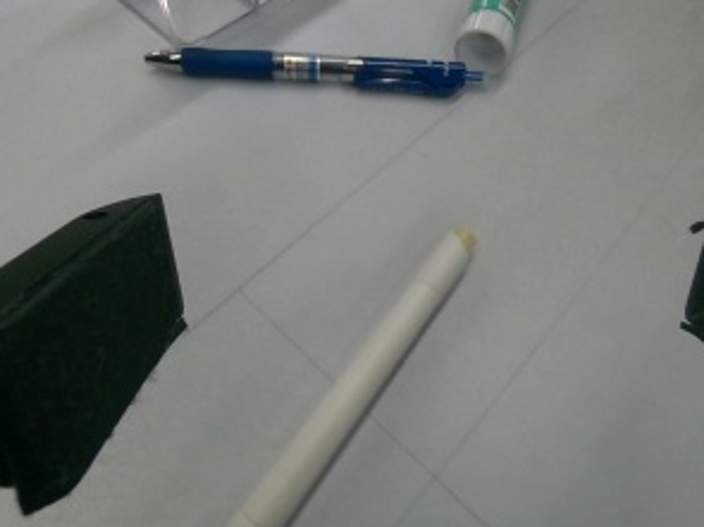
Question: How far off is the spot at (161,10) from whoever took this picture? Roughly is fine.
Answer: It's 10 in away.

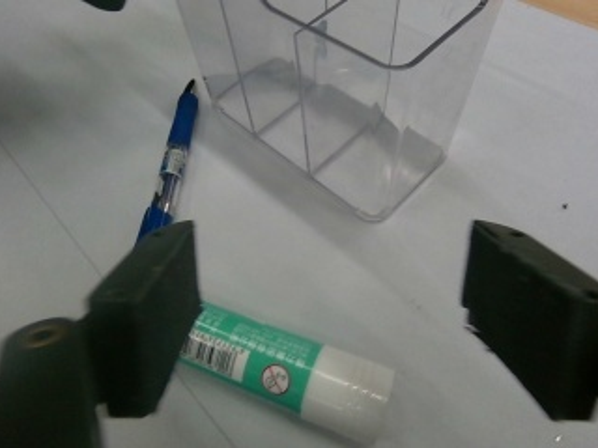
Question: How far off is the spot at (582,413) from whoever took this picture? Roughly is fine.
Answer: It's 3 in away.

